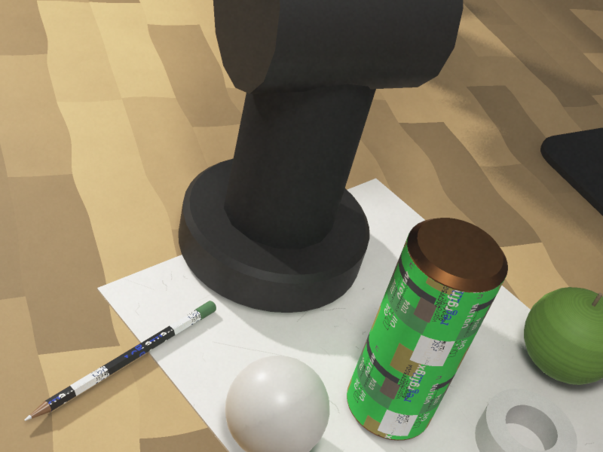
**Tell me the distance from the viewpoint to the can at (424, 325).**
42.5 centimeters

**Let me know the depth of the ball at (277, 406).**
42.8 centimeters

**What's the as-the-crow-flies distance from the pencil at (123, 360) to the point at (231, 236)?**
10.7 centimeters

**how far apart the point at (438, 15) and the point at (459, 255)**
12.9 centimeters

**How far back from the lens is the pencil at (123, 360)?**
48.4 centimeters

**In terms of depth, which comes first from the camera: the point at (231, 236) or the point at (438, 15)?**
the point at (438, 15)

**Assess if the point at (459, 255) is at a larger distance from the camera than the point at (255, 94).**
no

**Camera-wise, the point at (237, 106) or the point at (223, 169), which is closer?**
the point at (223, 169)

